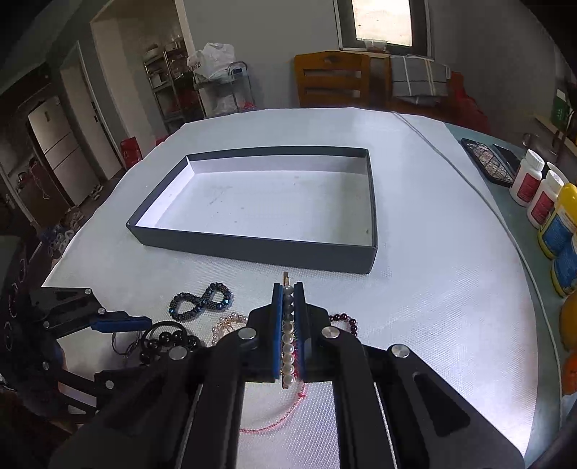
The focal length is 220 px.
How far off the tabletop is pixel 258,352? 9.9 cm
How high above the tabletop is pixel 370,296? 0.0 cm
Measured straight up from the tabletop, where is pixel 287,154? 2.9 cm
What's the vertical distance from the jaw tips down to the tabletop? 5.8 cm
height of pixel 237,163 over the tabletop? 1.7 cm
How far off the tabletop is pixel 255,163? 1.6 cm
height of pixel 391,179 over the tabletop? 0.0 cm
